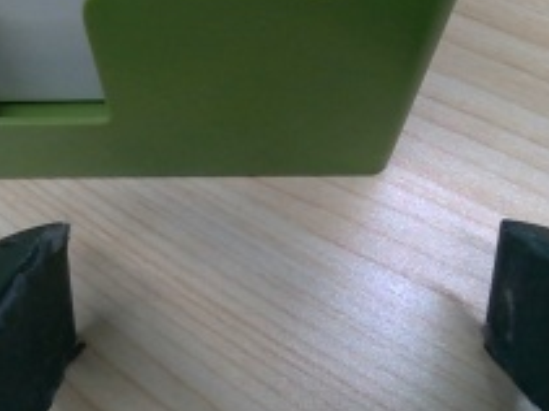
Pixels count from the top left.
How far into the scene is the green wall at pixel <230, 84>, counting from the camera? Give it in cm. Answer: 11.8 cm
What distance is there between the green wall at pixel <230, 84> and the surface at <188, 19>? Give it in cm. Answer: 1.9 cm
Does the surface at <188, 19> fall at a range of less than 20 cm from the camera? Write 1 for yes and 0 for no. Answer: 1
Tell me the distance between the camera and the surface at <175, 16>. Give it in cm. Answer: 10.3 cm
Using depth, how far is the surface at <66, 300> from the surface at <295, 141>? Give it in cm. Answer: 6.7 cm
